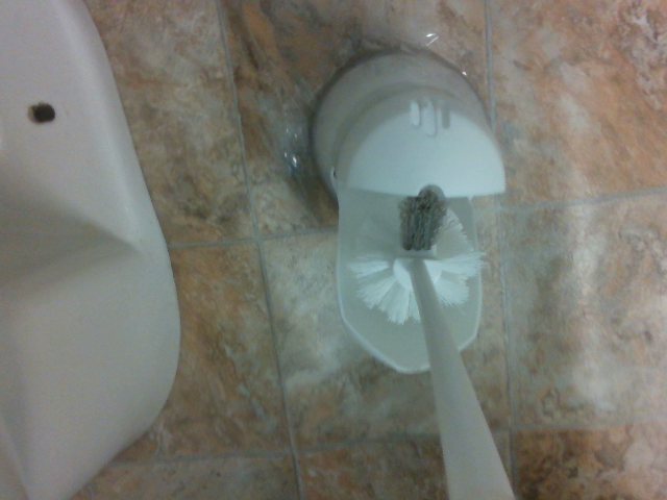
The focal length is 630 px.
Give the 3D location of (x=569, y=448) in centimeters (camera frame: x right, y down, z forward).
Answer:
(17.7, 15.6, 48.4)

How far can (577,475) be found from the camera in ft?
1.608

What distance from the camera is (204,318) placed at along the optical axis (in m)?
0.472

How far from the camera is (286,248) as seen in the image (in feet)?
1.489

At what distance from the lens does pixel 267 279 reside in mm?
461

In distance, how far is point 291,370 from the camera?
48.5 cm

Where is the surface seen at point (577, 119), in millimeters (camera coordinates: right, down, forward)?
(157, -80, 414)

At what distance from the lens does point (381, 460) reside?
509 millimetres

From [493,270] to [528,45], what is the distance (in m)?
0.150

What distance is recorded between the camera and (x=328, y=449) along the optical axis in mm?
507

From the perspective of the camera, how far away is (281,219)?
44.8 centimetres

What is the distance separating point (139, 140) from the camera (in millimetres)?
432

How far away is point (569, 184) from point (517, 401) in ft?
0.546

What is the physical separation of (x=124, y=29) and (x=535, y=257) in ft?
1.026

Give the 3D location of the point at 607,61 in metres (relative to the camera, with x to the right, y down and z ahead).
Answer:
(0.171, -0.114, 0.403)

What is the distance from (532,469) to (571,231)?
7.49 inches

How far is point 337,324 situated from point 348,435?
9.7 centimetres

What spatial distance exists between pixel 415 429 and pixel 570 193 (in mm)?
217
